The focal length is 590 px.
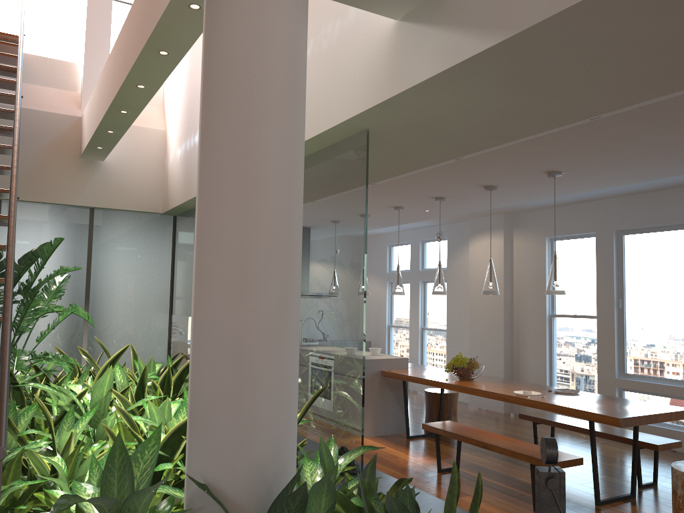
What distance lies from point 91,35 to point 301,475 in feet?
16.5

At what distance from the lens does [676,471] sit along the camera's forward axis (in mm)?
3859

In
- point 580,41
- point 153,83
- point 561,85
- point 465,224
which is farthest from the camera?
point 465,224

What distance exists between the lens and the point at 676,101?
311cm

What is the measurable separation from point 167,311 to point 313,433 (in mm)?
3163

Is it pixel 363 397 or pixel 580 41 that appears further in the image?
pixel 363 397

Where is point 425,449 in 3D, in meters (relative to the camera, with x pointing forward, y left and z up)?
(5.87, -0.83, -1.92)

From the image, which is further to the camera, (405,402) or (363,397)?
(405,402)

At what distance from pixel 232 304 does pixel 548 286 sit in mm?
3632

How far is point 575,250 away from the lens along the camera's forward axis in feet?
24.2

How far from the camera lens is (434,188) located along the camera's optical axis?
5573 mm

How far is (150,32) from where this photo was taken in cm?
286

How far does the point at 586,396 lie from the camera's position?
492cm

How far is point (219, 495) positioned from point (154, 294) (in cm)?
442

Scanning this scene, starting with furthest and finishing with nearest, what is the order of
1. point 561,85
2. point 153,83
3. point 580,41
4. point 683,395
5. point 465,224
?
point 465,224
point 683,395
point 153,83
point 561,85
point 580,41

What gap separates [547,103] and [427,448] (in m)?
4.33

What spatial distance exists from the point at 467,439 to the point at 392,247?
6.27 meters

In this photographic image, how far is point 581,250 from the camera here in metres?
7.31

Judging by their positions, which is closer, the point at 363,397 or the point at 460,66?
the point at 460,66

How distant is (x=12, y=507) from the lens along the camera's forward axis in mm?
2486

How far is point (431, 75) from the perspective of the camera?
217cm

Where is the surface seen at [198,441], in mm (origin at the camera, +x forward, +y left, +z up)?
(1663, 402, -520)

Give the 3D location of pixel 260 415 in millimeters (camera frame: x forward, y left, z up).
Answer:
(1651, 228, -442)
